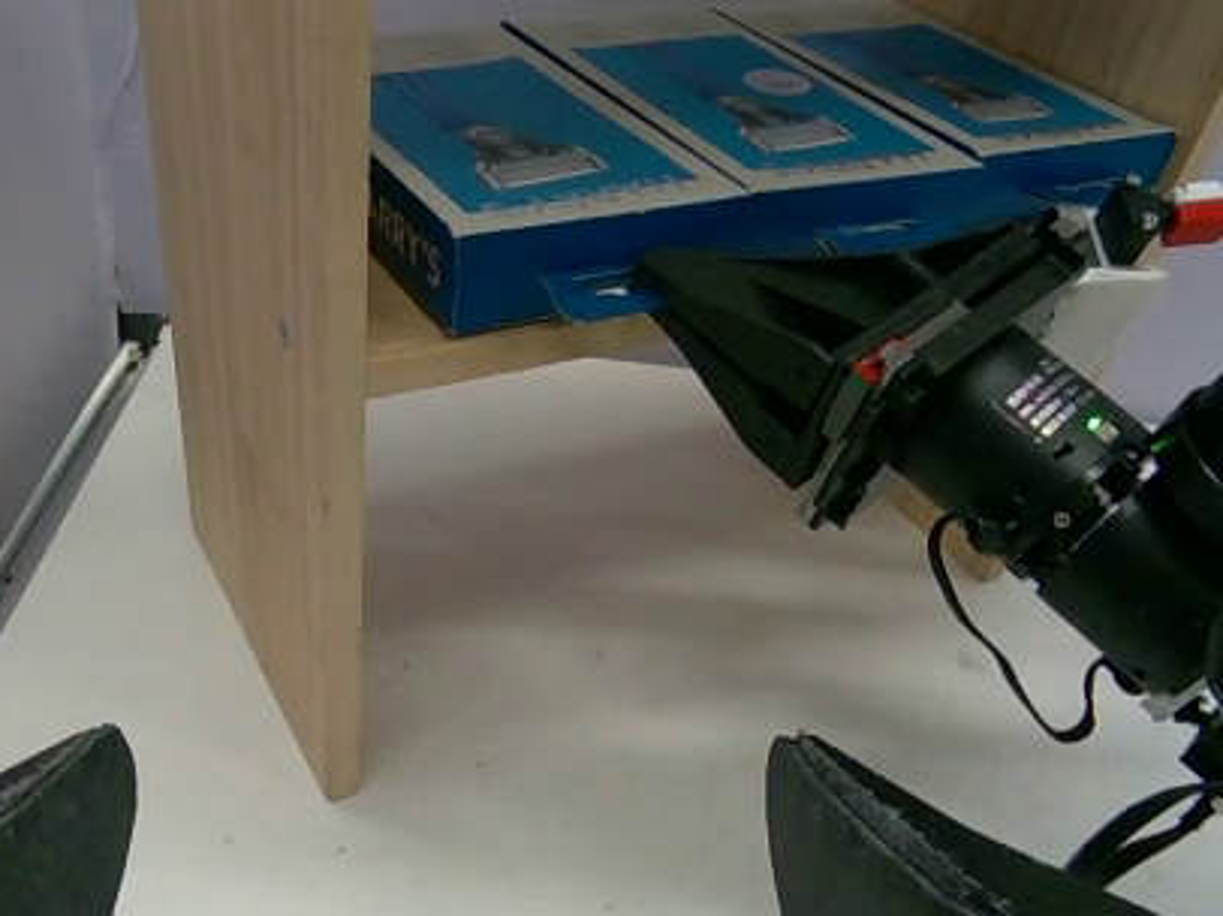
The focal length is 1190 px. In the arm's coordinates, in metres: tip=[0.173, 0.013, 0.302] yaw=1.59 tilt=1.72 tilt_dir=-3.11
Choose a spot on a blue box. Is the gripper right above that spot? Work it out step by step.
Blue box: at (838, 173)
Where the gripper would land: below the picture
Error right in the picture ≈ 0.127 m
Error up in the picture ≈ 0.322 m
Picture right, in the arm's axes = (cos(yaw), sin(yaw)) = (cos(1.59), sin(1.59)) = (-0.019, 1.000)
Picture up, in the arm's axes = (-sin(yaw), cos(yaw)) = (-1.000, -0.019)
Move = error right × picture right + error up × picture up = 0.127 × (-0.019, 1.000) + 0.322 × (-1.000, -0.019) = (-0.324, 0.121) m
New position = tip + move = (0.173, 0.013) + (-0.324, 0.121) = (-0.151, 0.134) m
Length of the move = √((-0.324)² + 0.121²) = 0.346 m
Lined up (within 0.02 m)? 0.346 ≥ 0.02, so no
